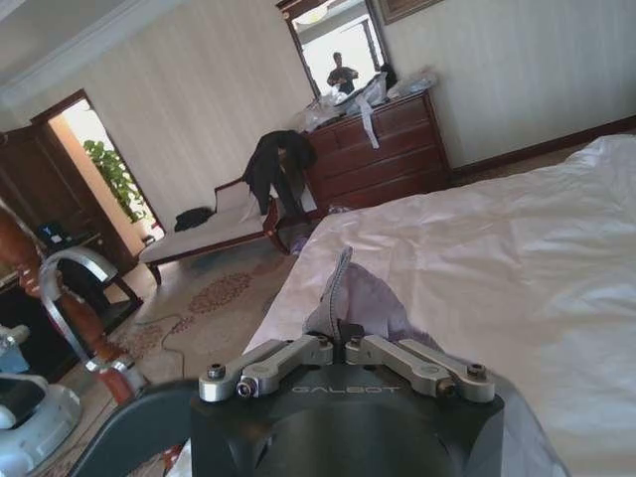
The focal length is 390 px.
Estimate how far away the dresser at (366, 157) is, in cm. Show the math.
Real size: about 113.1 cm
Opposite edges: (306, 174), (441, 138)
Size in the image = sqrt((441 - 306)^2 + (174 - 138)^2) = 140 px
Depth = focal length * real size / size in the image = 390 * 113.1 / 140 = 315.1 cm
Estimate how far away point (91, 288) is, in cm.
370.3
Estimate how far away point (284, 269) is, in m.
3.179
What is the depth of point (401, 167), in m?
3.119
